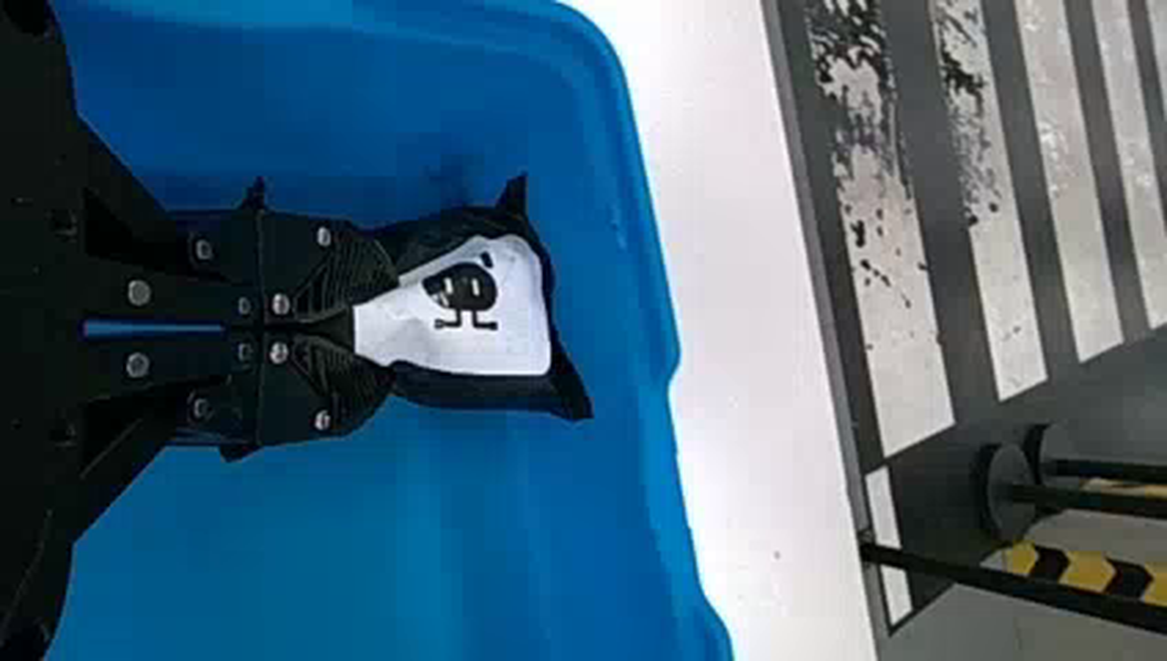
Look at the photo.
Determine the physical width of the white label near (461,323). Around 1.6 in, I'd say.
